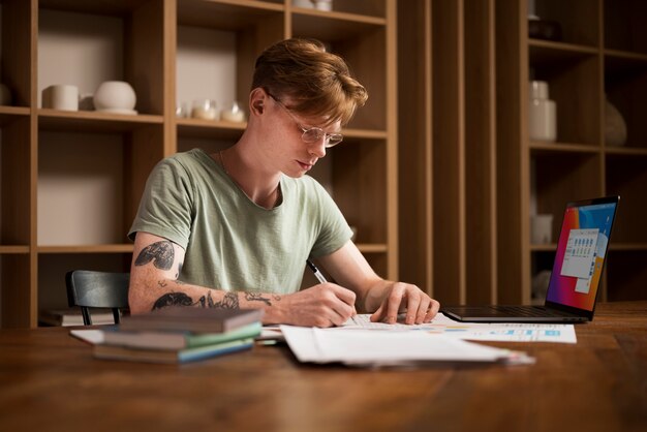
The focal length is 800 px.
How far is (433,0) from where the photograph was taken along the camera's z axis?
3785 millimetres

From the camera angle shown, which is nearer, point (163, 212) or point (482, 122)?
point (163, 212)

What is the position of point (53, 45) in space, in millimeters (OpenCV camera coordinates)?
(-1063, -669, 3139)

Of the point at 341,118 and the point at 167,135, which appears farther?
the point at 167,135

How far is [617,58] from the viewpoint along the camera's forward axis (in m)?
4.01

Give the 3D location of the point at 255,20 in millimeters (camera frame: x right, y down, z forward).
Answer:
(-279, -808, 3293)

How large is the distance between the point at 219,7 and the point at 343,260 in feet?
4.43

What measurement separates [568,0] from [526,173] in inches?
42.3

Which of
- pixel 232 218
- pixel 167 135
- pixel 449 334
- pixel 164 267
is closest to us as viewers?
pixel 449 334

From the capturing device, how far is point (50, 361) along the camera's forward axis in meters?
1.15

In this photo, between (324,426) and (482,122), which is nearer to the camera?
(324,426)

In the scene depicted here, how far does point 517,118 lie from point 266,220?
1.95 metres

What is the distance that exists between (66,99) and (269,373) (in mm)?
2119

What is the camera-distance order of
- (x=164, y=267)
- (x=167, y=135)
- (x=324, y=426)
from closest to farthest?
1. (x=324, y=426)
2. (x=164, y=267)
3. (x=167, y=135)

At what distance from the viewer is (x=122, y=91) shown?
9.65 ft

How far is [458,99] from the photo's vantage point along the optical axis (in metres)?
3.58

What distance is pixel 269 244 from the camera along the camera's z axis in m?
2.13

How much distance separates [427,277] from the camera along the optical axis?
11.6 ft

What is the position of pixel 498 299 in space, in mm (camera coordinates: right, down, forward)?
(839, 398, 3822)

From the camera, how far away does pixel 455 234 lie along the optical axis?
11.9 feet

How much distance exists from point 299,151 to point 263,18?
4.71 feet

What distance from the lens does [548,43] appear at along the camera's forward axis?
378cm

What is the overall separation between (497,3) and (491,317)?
2.53 m
